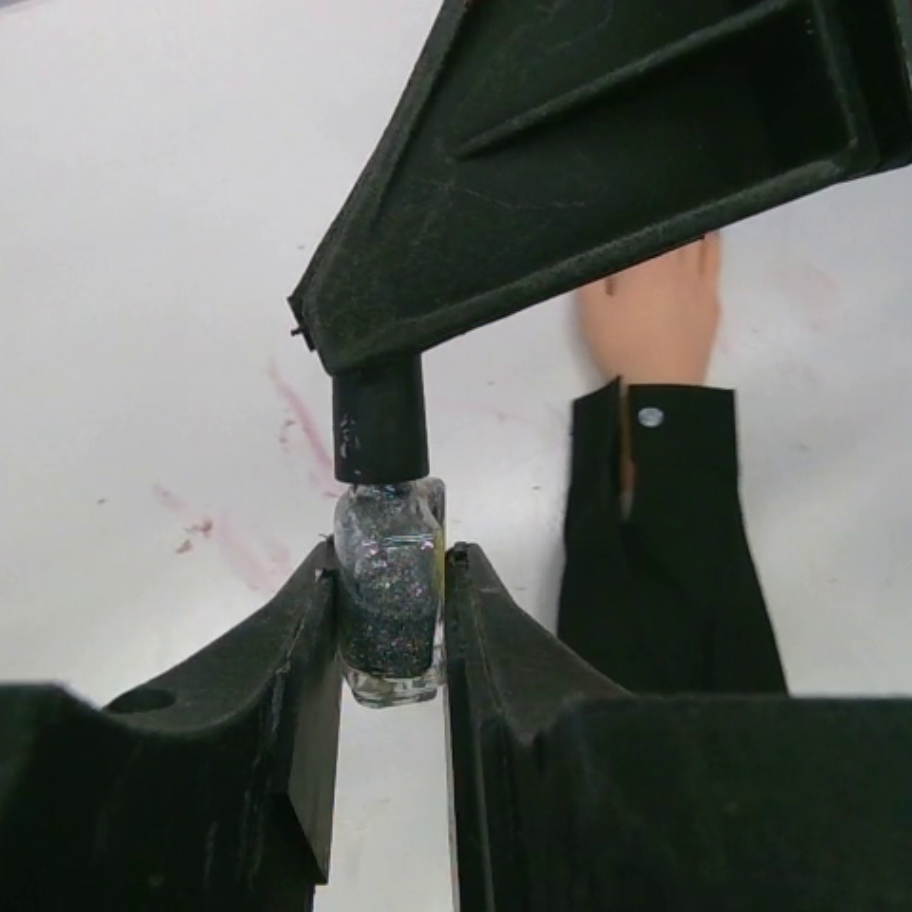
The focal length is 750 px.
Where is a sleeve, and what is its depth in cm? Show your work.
Location: (662, 607)
Edges: (565, 538), (745, 538)
Size in the image = 745 - 565 = 180 px
Real size ≈ 9.5 cm
Distance from the camera = focal length × real size / size in the image = 750 × 9.5 / 180 = 39.6 cm
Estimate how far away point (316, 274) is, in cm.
11.2
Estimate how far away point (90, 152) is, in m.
0.501
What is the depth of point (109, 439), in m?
0.437
